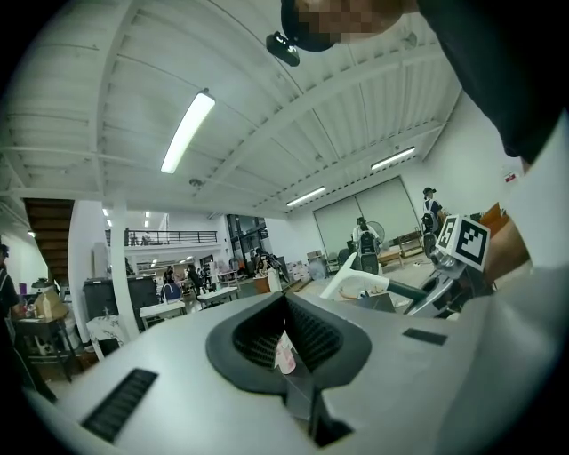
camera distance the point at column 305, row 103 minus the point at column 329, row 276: -3.28 m
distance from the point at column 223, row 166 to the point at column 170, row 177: 1.03 m
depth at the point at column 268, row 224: 5.85 m
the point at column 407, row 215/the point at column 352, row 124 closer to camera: the point at column 352, row 124
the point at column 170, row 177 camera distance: 1.89 m
